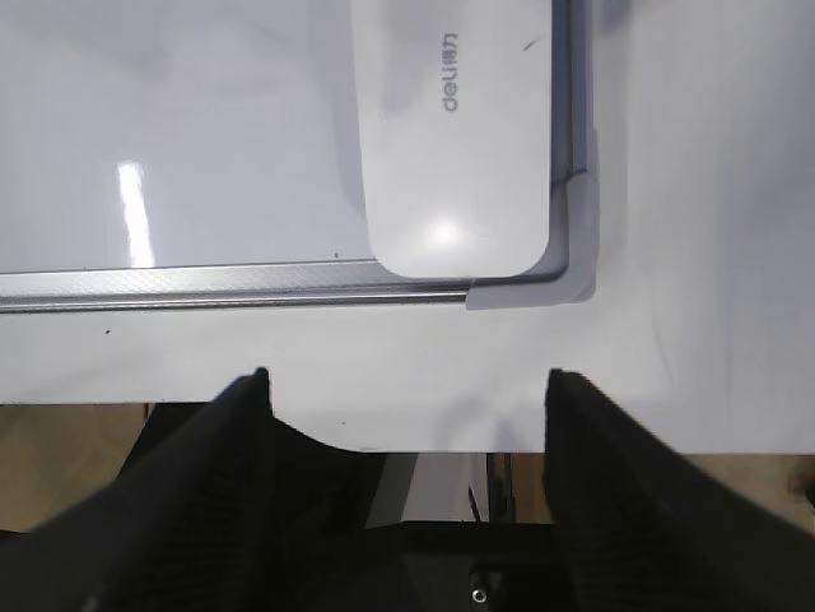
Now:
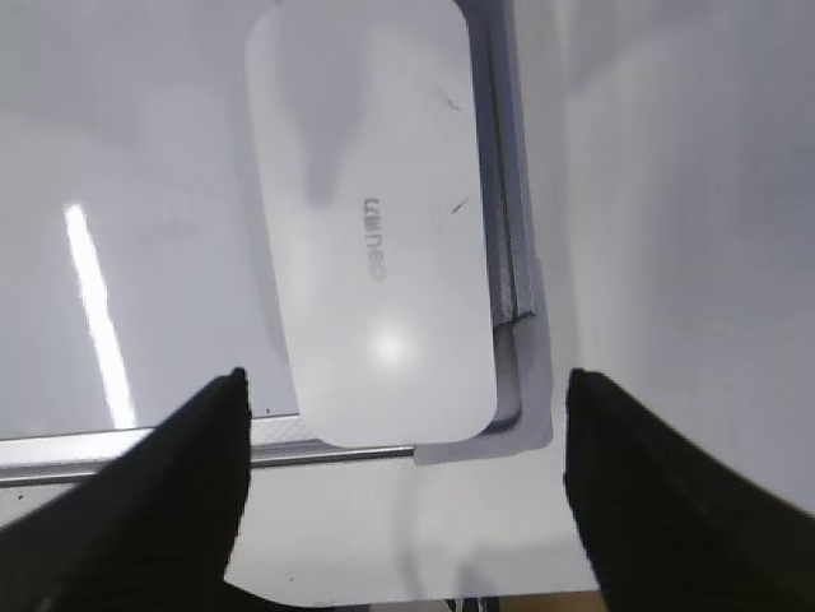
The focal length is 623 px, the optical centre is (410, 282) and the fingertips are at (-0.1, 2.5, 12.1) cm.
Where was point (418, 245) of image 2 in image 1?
[490, 80]
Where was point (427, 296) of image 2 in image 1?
[493, 130]
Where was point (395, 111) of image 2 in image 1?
out of view
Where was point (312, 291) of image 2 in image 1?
[391, 120]
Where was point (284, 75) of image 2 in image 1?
out of view
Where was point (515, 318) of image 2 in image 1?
[569, 175]
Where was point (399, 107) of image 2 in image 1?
out of view
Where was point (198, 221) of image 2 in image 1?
[287, 72]
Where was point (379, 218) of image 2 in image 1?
[456, 52]
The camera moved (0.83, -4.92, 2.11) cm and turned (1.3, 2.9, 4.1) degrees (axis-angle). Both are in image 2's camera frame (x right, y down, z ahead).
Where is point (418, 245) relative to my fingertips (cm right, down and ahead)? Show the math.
In image 1: (490, 80)
Lens distortion: small
With the camera's turn undone = (490, 80) rotated by (-1.3, -2.9, -4.1) degrees = (444, 92)
Shift in y = 92 − 245 = -153 px
Pixels from centre = 92 − 282 = -190 px
Depth = (focal length × move down − pixels from centre × move ahead) ÷ shift = (623 × (-4.92) − (-190) × 2.11) ÷ (-153) = (-3065.16 − (-400.9)) ÷ (-153) = -2664.26 ÷ (-153) = 17.4 cm
Right of the camera = (x − centre x) × depth ÷ focal length = (418 − 410) × 17.4 ÷ 623 = 0.2 cm
Down from the camera = (y − centre y) × depth ÷ focal length = (245 − 282) × 17.4 ÷ 623 = -1.0 cm
From the fingertips = (right, down, depth) − fingertips = (0.2, -1.0, 17.4) − (-0.1, 2.5, 12.1) = (0.3, -3.5, 5.3) cm
Between the fingers? no
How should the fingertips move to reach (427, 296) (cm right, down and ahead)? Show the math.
In image 1: (493, 130)
Lens distortion: small
With the camera's turn undone = (493, 130) rotated by (-1.3, -2.9, -4.1) degrees = (450, 141)
Shift in y = 141 − 296 = -155 px
Pixels from centre = 141 − 282 = -141 px
Depth = (focal length × move down − pixels from centre × move ahead) ÷ shift = (623 × (-4.92) − (-141) × 2.11) ÷ (-155) = (-3065.16 − (-297.51)) ÷ (-155) = -2767.65 ÷ (-155) = 17.9 cm
Right of the camera = (x − centre x) × depth ÷ focal length = (427 − 410) × 17.9 ÷ 623 = 0.5 cm
Down from the camera = (y − centre y) × depth ÷ focal length = (296 − 282) × 17.9 ÷ 623 = 0.4 cm
From the fingertips = (right, down, depth) − fingertips = (0.5, 0.4, 17.9) − (-0.1, 2.5, 12.1) = (0.6, -2.1, 5.8) cm
Between the fingers? no
